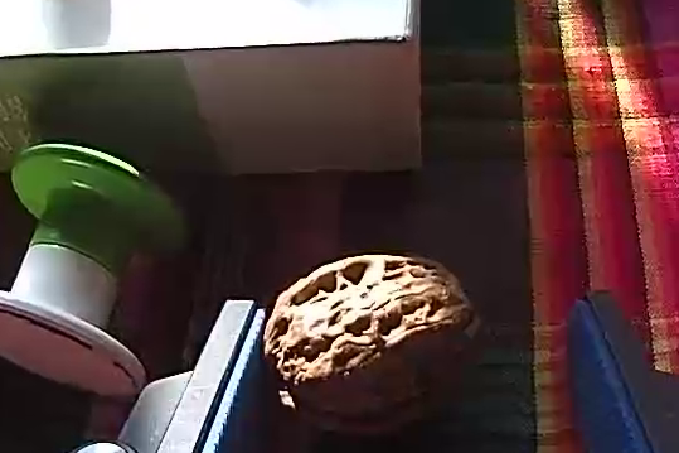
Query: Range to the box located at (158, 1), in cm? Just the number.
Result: 17.9
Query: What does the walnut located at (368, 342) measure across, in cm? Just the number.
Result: 2.9
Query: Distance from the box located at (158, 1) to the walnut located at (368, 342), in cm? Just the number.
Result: 11.2
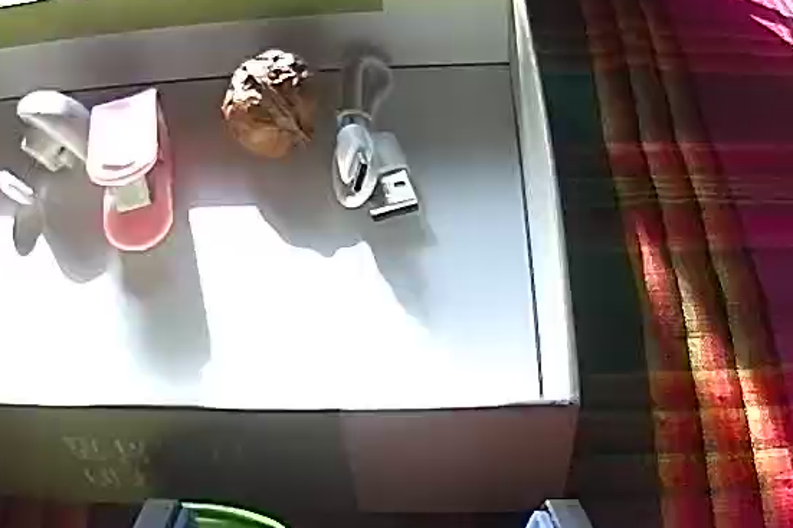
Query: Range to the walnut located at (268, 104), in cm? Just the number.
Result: 21.6
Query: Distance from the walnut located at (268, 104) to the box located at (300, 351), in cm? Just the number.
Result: 6.6
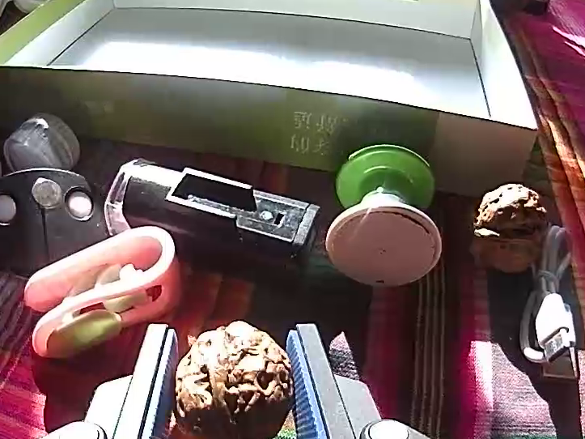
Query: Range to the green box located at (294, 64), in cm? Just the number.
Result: 24.5
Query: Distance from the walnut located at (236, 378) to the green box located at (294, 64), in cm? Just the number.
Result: 18.5
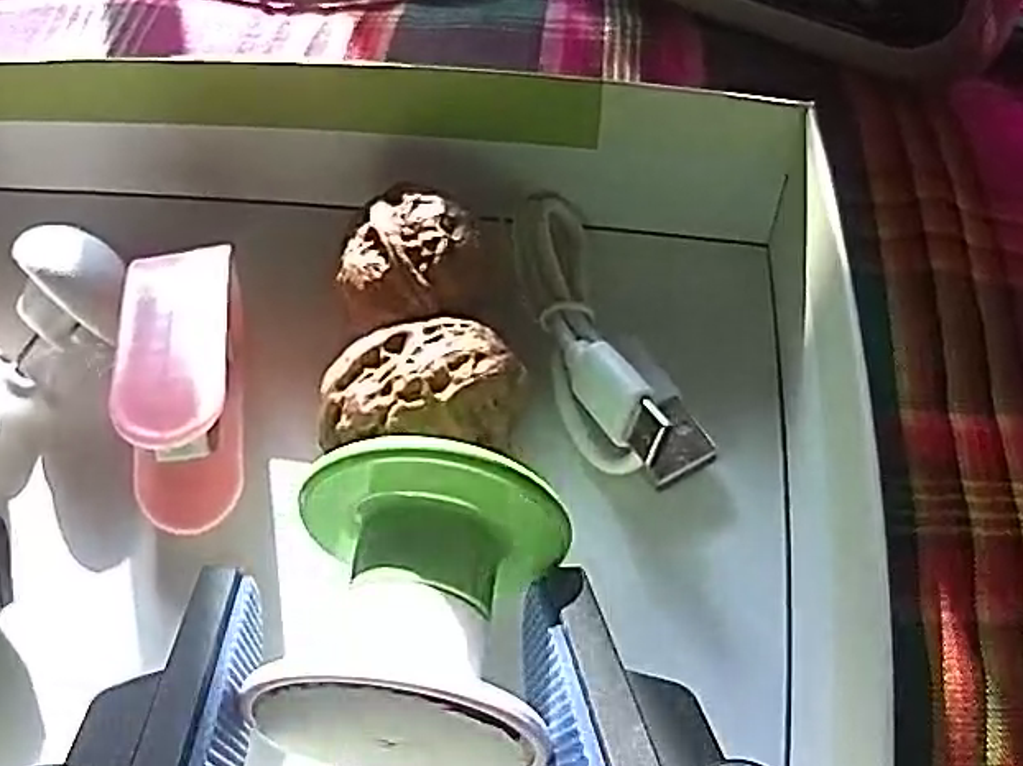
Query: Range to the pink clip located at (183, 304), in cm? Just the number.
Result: 15.7
